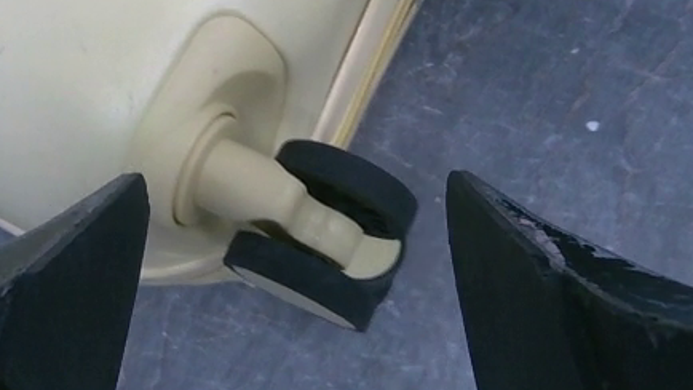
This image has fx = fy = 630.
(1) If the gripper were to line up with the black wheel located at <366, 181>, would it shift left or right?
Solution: right
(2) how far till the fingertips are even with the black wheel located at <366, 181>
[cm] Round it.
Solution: 3 centimetres
